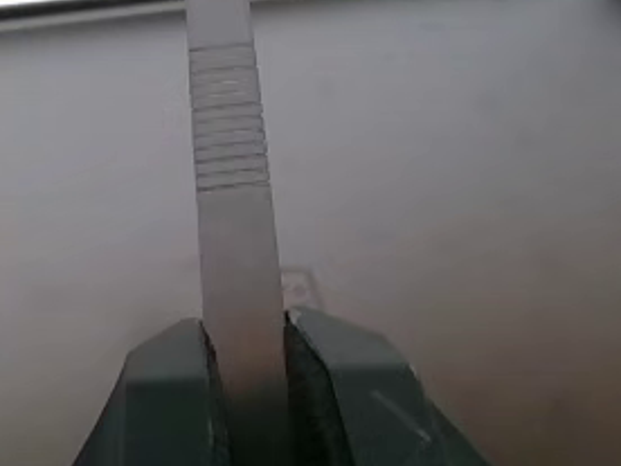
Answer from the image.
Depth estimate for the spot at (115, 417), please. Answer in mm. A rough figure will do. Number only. 72
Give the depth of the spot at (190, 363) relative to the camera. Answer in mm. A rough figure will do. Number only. 80
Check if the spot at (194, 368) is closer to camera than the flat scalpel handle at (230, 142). Yes
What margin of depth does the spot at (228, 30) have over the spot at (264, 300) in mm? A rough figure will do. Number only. 22
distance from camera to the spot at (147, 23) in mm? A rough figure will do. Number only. 209
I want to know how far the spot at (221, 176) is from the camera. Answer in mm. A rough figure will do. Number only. 102
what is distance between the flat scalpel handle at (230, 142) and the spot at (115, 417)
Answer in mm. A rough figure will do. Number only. 42
